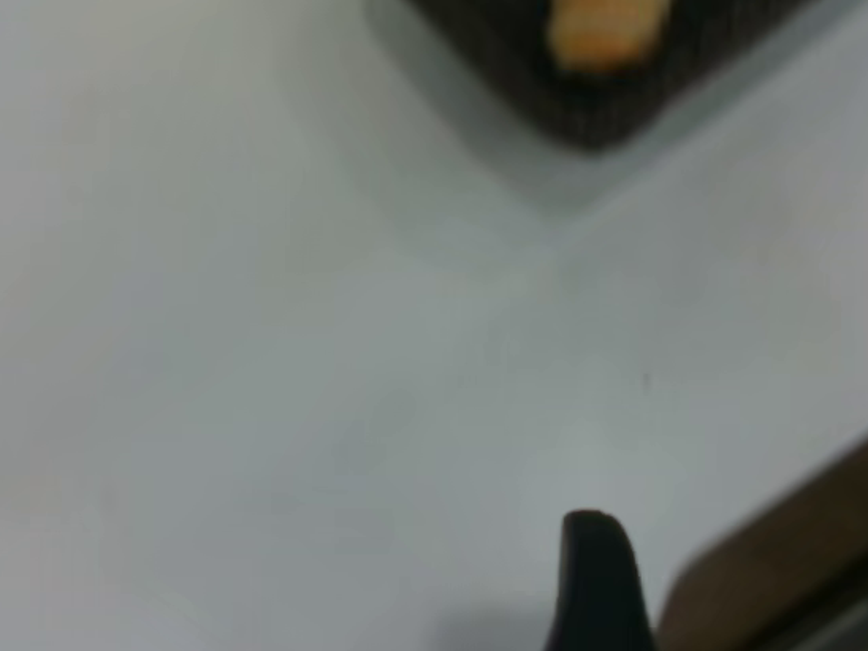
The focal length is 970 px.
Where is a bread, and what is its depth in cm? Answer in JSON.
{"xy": [610, 18], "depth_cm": 45.6}
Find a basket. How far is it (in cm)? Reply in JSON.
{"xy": [594, 113], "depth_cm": 46.0}
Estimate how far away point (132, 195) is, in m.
0.557
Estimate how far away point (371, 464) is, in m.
0.514
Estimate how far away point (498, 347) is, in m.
0.519
